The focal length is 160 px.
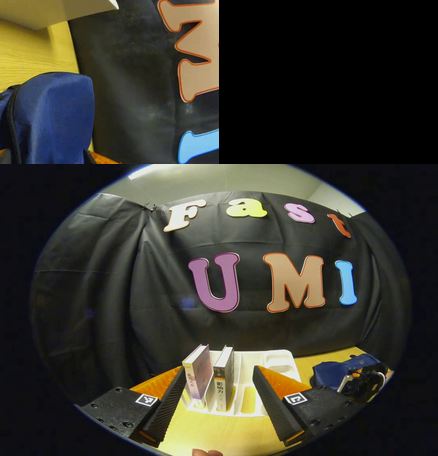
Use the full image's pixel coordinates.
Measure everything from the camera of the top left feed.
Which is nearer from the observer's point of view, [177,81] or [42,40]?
[42,40]

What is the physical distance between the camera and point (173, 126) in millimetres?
471

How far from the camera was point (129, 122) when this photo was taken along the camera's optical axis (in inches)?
19.76

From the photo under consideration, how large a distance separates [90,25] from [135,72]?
23.8cm

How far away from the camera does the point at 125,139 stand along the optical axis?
20.04 inches

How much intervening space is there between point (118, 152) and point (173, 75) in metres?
0.35

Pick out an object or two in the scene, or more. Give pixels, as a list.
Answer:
- schoolbag (48, 123)

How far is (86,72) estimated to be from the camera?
0.54 meters

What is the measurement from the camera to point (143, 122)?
49.1 centimetres

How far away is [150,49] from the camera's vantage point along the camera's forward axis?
466 millimetres

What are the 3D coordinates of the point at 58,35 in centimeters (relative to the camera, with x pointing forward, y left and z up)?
(41.4, 14.0, 15.4)

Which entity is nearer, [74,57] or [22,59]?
[22,59]

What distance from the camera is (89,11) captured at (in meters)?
0.27

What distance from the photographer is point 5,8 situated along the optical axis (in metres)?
0.17

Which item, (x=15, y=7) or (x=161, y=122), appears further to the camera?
(x=161, y=122)

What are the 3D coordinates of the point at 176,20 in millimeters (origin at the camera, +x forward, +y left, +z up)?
(422, -227, 211)

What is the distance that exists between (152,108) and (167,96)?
0.06 metres

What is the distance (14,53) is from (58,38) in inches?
8.88
